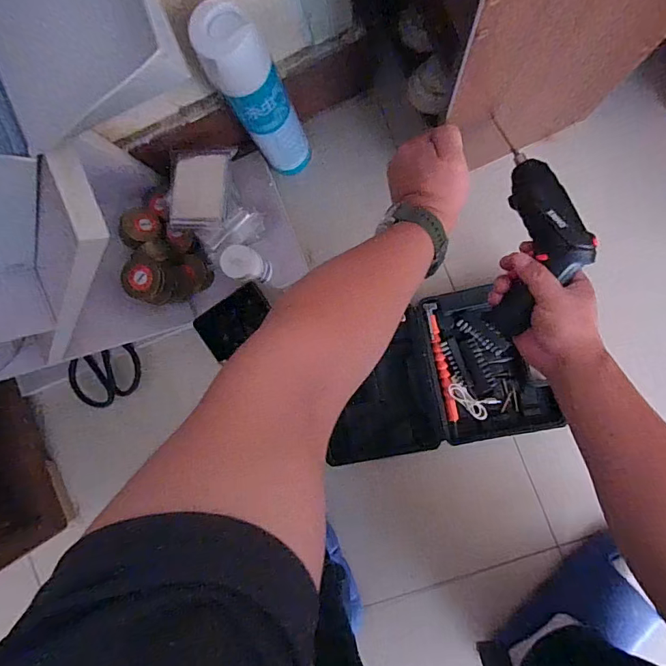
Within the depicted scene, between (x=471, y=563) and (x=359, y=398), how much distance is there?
11.98 inches

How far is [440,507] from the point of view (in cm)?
68.1

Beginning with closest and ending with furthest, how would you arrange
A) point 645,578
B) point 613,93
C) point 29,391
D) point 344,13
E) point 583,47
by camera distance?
point 645,578 → point 583,47 → point 344,13 → point 613,93 → point 29,391

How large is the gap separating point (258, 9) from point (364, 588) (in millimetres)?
755

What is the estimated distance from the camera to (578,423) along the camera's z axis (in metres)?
0.400

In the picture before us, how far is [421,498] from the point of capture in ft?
2.256

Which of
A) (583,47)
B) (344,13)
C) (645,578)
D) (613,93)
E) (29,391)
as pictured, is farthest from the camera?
(29,391)

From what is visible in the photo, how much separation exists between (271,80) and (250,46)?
0.159 ft

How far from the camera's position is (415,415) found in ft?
2.048

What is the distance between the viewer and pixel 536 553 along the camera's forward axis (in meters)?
0.623

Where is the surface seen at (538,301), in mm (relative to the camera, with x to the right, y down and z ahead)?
(202, -31, 425)

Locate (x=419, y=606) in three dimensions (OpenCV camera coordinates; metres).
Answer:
(0.128, 0.406, 0.642)

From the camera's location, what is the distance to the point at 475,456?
2.211 ft

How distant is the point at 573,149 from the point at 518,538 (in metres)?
0.605

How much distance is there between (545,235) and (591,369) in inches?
5.54

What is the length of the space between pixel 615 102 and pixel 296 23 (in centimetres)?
47.2

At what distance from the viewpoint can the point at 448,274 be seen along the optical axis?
63.7 cm

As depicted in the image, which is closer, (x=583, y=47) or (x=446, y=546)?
(x=583, y=47)

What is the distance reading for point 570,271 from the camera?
42.7cm

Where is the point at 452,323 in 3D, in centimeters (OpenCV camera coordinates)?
(17.0, -1.4, 61.8)

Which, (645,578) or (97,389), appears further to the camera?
(97,389)

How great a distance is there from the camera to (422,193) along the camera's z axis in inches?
16.75

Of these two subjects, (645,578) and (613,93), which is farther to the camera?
(613,93)
